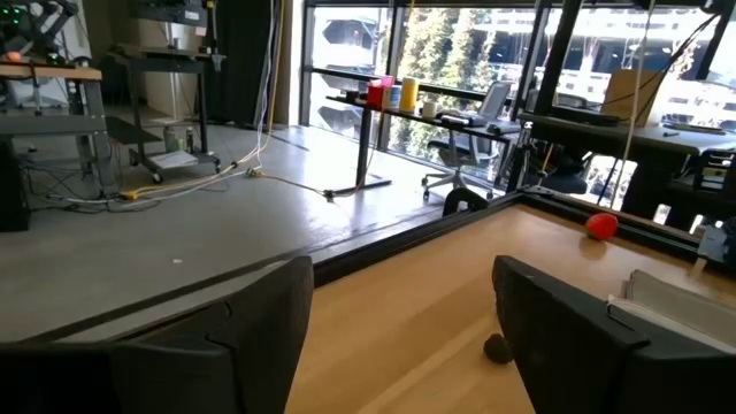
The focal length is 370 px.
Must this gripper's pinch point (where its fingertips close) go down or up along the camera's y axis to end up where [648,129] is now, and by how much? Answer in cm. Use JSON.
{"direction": "up", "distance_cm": 26.4}

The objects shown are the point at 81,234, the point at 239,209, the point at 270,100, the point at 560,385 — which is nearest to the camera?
the point at 560,385

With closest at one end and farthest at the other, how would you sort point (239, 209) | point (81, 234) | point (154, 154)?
point (81, 234)
point (239, 209)
point (154, 154)

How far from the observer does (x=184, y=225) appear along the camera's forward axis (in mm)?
2250

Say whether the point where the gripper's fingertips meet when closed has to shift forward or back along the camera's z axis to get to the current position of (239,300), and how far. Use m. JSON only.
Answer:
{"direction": "back", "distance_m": 0.038}

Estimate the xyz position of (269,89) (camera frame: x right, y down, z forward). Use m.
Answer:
(-1.136, -1.355, 4.151)

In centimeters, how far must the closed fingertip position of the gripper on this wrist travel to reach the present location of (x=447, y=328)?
30.2

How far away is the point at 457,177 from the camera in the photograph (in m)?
3.153

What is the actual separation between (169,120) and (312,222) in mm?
2431

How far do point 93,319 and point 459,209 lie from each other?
59.65 inches

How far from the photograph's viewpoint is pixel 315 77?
451.2 cm

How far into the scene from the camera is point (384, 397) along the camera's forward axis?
29.5cm

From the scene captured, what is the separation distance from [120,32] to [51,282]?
3.027 metres

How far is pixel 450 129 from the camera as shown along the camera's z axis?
214.9 cm

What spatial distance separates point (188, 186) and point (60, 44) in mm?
1105

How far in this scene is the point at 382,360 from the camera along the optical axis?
333 mm

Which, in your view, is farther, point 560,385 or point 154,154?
point 154,154

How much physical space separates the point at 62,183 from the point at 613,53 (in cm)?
399.1

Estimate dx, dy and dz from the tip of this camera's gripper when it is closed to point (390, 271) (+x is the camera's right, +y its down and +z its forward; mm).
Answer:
(14, 59, 365)

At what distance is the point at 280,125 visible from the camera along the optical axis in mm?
4703

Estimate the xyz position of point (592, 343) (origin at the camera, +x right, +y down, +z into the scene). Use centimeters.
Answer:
(4.0, 2.4, 6.7)

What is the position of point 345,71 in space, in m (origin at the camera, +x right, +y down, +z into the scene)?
(-0.293, -1.582, 4.246)

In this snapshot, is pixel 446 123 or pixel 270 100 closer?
pixel 446 123

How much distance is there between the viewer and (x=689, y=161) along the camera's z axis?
37.76 inches

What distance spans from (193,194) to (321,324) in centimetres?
263.3

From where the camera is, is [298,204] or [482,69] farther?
[482,69]

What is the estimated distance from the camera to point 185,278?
1768mm
